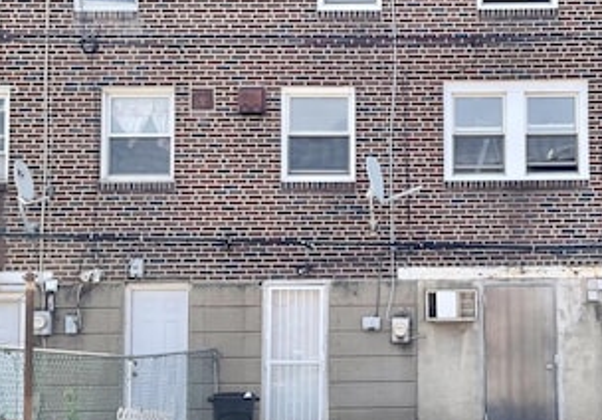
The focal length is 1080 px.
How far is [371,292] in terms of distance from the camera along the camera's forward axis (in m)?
14.5

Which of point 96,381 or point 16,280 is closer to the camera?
point 96,381

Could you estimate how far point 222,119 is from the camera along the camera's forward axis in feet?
49.2

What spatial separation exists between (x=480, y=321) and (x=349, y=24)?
4466 millimetres

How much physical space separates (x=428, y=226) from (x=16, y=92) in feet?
19.5

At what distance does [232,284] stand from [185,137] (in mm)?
2118

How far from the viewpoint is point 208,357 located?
14553mm

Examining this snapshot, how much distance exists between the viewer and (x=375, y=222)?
1465 cm

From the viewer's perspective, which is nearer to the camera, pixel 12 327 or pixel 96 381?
pixel 96 381

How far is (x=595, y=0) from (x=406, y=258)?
14.6 ft

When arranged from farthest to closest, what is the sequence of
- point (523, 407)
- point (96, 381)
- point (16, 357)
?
point (523, 407) → point (96, 381) → point (16, 357)

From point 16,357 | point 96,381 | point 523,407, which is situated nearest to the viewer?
point 16,357

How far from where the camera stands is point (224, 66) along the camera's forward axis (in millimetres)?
15054

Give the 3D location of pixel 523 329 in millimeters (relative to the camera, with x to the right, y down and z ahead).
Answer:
(2995, 1617, 14352)

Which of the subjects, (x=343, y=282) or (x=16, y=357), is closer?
(x=16, y=357)

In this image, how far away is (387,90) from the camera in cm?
1485

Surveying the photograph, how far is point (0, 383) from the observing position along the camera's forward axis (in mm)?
8854

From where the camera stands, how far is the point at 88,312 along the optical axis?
1488 centimetres

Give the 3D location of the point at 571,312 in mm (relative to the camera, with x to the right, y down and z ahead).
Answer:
(3637, 1379, 14301)

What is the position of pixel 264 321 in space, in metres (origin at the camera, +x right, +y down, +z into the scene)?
(-0.48, 1.51, 14.72)

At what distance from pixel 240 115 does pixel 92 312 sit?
329 centimetres

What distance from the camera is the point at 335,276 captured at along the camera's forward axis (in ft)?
48.0

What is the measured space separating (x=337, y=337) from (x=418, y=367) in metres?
1.16
